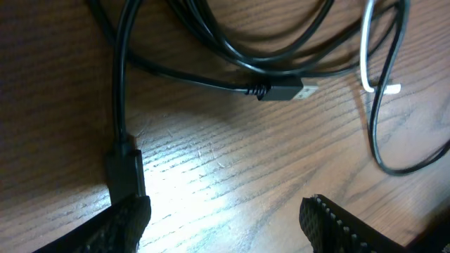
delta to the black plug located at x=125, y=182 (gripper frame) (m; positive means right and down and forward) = [-0.046, -0.003, 0.012]
